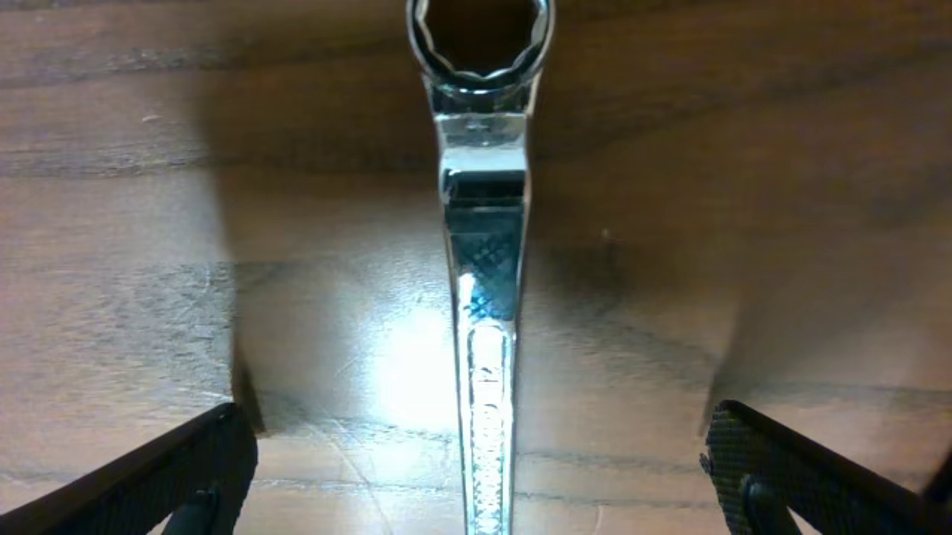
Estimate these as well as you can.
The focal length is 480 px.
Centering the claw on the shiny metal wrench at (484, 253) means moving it 0.1 inches right and 1.6 inches up.
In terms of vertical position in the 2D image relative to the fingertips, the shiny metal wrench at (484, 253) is further up.
